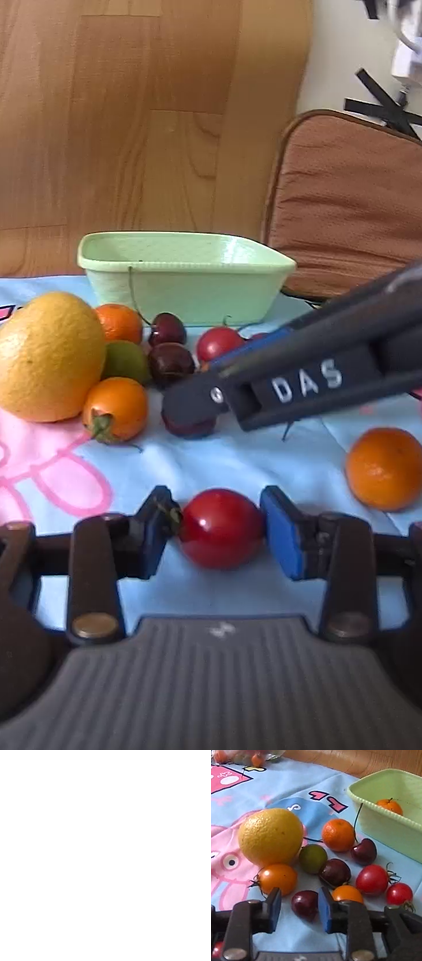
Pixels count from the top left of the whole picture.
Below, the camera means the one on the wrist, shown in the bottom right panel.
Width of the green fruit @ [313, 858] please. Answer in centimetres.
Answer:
2.7cm
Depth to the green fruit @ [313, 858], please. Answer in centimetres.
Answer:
20.8cm
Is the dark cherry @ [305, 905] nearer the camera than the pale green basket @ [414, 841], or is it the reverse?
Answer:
the dark cherry
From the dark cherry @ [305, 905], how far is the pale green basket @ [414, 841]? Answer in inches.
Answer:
5.3in
